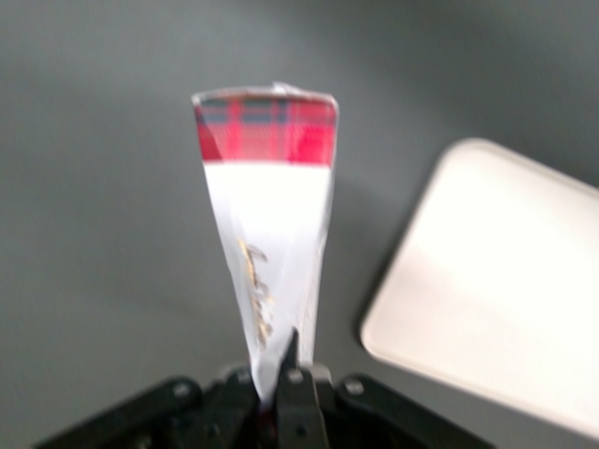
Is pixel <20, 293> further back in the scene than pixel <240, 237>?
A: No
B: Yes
B
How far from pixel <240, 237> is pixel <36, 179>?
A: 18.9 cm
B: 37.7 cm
B
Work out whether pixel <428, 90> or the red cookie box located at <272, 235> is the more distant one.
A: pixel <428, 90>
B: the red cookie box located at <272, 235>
A
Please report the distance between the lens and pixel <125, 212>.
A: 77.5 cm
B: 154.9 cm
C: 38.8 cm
C
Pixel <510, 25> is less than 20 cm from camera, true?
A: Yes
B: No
B
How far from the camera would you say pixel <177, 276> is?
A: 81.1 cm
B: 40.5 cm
B
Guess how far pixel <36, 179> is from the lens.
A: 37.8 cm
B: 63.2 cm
A
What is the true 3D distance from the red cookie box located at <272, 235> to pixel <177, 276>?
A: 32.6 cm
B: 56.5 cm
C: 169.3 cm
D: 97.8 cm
A
